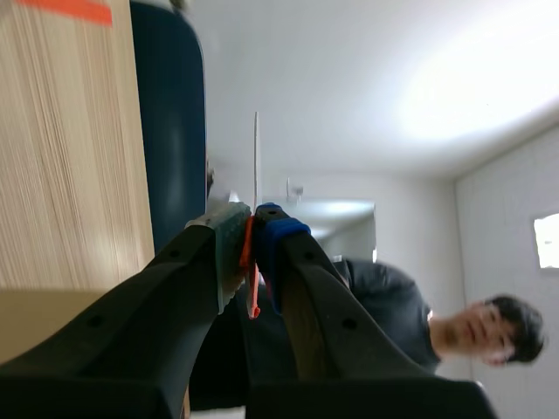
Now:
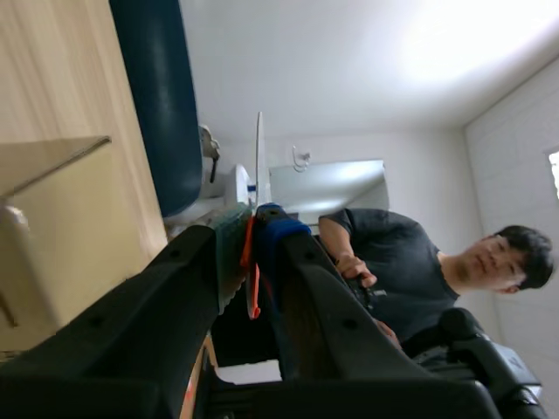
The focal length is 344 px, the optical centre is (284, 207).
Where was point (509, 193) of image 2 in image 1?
[493, 252]
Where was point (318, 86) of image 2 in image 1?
[320, 128]
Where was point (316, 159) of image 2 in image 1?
[309, 193]
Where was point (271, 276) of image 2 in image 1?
on the gripper
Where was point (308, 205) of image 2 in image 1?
hidden
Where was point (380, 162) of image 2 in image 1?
[371, 203]
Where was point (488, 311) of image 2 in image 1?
[463, 366]
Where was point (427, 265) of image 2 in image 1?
[411, 331]
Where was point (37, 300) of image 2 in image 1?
out of view
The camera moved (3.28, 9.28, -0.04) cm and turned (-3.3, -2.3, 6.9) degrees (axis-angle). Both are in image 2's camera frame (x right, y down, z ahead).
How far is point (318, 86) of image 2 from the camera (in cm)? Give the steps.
In image 1: (320, 128)
Lens distortion: small
Without the rotation = (320, 128) rotated by (3.3, 2.3, -6.9) degrees = (323, 102)
Disparity in y = 102 - 86 = 16 px
Pixels from centre = 102 - 207 = -105 px
Depth = (focal length × move down - pixels from centre × move ahead) / disparity = (344 × 9.28 - (-105) × (-0.04)) / 16 = (3192.32 - 4.2) / 16 = 3188.12 / 16 = 199.3 cm
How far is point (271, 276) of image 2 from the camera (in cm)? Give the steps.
In image 1: it moves with the camera, so can't triangulate
Estimated depth ≈ 10.6 cm
